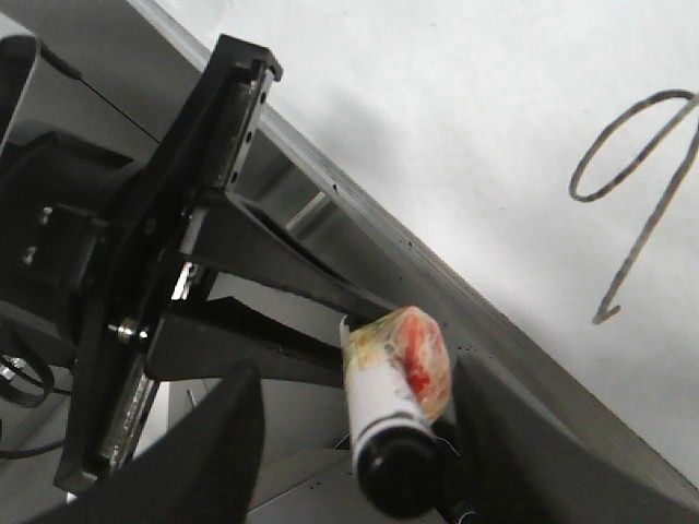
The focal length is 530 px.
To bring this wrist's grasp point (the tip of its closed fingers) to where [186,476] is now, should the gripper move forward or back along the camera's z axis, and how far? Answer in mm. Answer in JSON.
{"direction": "back", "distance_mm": 46}

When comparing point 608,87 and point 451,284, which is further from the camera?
point 451,284

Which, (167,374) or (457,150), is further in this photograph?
(457,150)

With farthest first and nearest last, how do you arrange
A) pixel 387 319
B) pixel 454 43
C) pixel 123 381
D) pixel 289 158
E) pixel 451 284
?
pixel 289 158 → pixel 451 284 → pixel 454 43 → pixel 123 381 → pixel 387 319

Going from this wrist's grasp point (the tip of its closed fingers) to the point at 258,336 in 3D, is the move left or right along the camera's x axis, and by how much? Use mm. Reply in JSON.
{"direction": "left", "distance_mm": 30}

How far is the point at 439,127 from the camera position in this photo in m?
0.23

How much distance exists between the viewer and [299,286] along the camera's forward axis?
6.41 inches

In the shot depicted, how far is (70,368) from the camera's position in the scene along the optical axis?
0.19 m

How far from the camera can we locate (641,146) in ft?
0.57

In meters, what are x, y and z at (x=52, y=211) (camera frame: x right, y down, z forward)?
(-0.086, -0.011, 0.154)

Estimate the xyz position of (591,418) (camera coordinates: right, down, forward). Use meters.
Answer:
(0.095, 0.067, 0.215)

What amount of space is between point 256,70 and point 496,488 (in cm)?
14.8

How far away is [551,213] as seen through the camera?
20.6cm

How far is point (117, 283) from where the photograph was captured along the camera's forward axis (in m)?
0.16

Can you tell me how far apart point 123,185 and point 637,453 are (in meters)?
0.21

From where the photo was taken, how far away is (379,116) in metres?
0.26

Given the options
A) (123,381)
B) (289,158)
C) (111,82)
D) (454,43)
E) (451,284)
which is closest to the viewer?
(123,381)

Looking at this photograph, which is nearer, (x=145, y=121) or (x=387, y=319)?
(x=387, y=319)

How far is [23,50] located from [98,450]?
0.14 m

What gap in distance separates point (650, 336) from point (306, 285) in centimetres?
12.4

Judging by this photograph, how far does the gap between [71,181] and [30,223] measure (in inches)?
0.66

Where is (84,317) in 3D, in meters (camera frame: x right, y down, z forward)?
(-0.079, 0.019, 0.158)

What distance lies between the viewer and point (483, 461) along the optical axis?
0.309 feet

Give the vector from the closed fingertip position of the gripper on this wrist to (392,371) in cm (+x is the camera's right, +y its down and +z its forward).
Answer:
(0.8, -0.4, 0.5)

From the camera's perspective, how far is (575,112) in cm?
18.7

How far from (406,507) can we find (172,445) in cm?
4.1

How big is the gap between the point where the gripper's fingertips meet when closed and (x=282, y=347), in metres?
0.05
